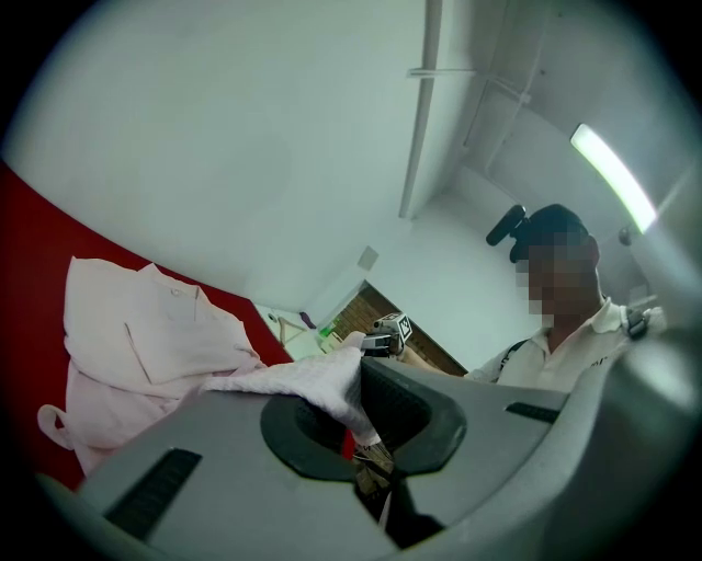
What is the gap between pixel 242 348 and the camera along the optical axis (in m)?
0.429

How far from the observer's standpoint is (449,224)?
1.712 metres

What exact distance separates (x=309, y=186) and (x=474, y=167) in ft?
6.269

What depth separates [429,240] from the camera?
1.664m

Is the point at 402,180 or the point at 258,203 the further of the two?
the point at 402,180

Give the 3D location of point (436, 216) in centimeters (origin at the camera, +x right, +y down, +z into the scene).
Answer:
(92.8, -71.1, 175.3)

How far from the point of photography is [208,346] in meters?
0.319

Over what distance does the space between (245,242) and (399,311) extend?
134.7 cm

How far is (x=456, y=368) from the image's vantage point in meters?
1.397

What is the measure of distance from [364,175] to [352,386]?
95.0 centimetres

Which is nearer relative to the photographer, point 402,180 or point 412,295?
point 402,180

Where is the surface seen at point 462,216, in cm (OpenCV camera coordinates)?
(128.3, -74.1, 173.7)

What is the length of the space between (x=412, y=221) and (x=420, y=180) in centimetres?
57.8

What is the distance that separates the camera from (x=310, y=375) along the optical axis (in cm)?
8.4

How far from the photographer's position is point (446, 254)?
1.604 meters

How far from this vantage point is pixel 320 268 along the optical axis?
1155 mm

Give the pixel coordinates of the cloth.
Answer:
(312, 384)

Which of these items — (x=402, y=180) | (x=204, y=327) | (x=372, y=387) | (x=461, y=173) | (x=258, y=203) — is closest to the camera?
(x=372, y=387)
